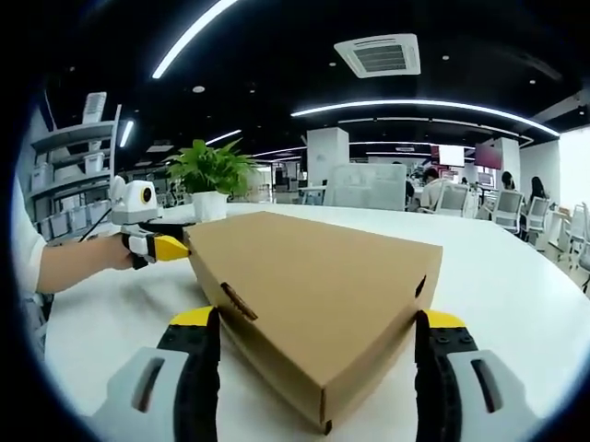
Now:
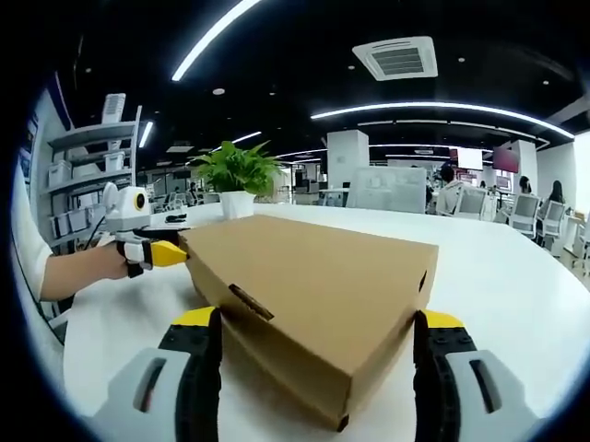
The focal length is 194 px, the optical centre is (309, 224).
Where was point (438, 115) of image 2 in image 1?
[420, 113]
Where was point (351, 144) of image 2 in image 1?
[331, 141]
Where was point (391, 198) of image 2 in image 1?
[370, 195]
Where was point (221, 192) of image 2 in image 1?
[193, 193]
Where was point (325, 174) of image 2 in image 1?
[305, 172]
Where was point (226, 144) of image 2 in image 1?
[197, 142]
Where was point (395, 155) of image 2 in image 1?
[375, 152]
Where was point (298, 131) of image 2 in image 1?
[278, 129]
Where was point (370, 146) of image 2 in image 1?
[350, 144]
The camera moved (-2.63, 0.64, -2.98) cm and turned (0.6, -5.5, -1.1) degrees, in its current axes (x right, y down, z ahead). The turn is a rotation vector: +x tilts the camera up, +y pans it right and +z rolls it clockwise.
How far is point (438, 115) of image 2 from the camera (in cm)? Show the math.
Match in image 1: (420, 113)
Lens distortion: too large to triangulate
Estimated depth ≈ 330.8 cm
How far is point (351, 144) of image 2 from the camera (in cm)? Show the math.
Match in image 1: (331, 141)
Lens distortion: too large to triangulate
Estimated depth ≈ 493.7 cm
